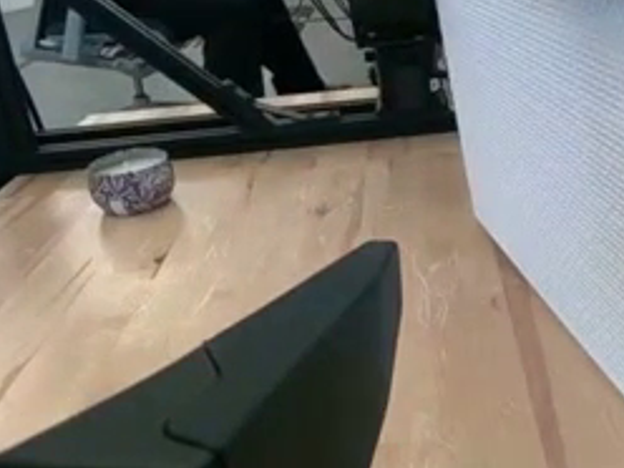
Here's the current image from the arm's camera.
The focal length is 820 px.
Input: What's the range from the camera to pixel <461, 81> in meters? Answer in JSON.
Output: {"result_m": 0.496}
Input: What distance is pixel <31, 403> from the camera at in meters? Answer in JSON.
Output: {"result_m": 0.455}
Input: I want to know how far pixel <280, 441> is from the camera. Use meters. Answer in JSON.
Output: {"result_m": 0.072}
